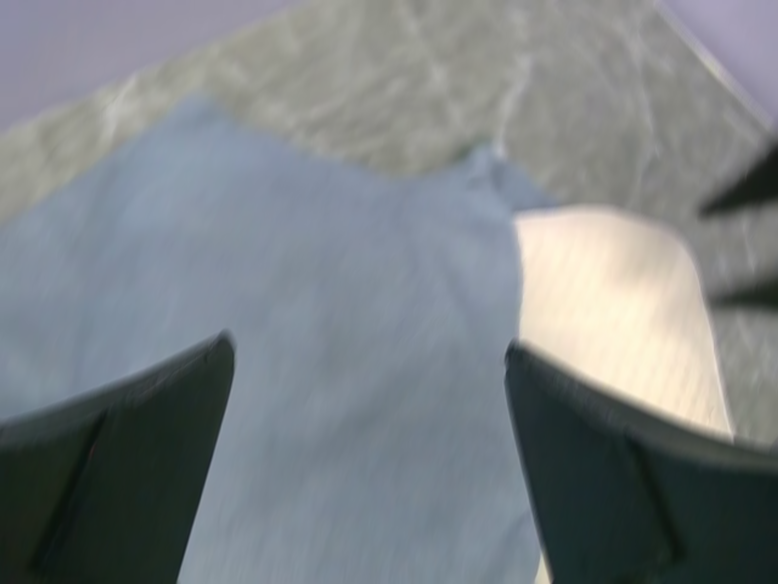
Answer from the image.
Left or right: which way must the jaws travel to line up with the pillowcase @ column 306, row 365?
left
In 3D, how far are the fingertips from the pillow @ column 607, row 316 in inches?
12.9
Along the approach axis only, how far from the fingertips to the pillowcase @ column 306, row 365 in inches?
3.5
